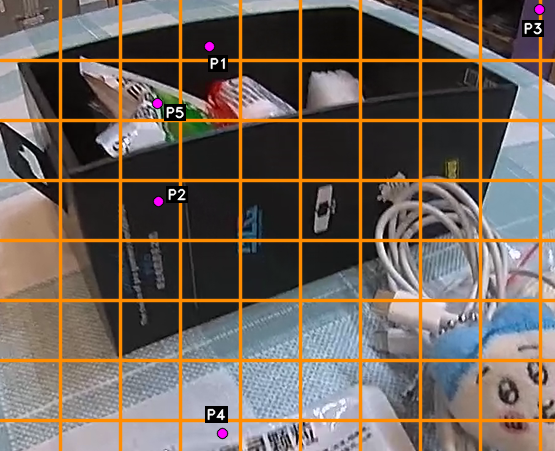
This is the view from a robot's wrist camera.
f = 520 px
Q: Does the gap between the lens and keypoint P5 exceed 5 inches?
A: Yep.
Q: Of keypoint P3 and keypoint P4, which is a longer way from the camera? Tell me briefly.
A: Looks like keypoint P3.
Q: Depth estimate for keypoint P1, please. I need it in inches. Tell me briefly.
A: About 9.7 inches.
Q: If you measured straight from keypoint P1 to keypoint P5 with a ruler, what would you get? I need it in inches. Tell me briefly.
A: About 2.8 inches.
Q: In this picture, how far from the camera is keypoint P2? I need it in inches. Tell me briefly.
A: Roughly 5.6 inches from the viewpoint.
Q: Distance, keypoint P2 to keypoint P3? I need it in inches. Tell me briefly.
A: About 55.8 inches.
